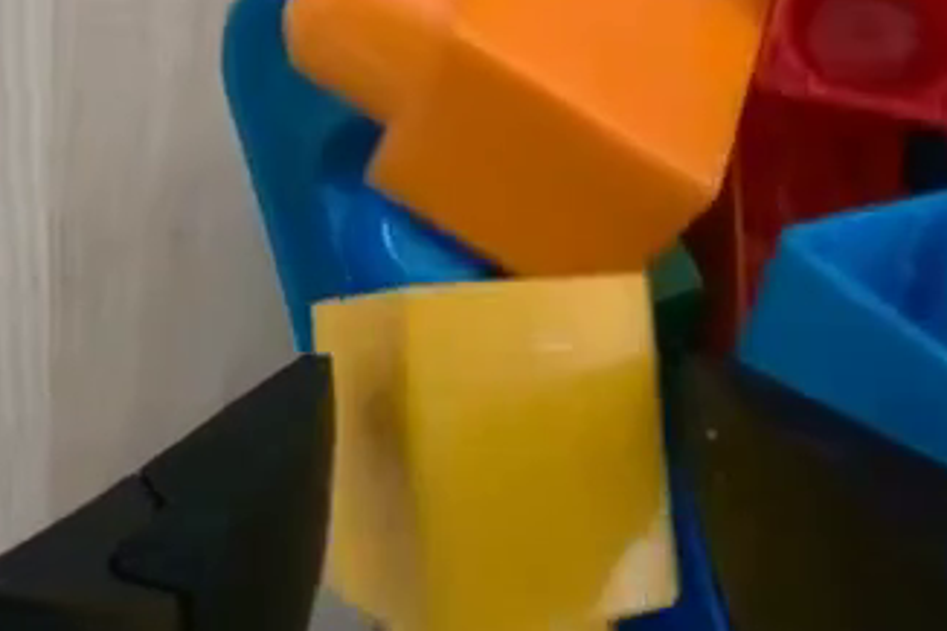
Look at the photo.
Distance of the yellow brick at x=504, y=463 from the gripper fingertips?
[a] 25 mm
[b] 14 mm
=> b
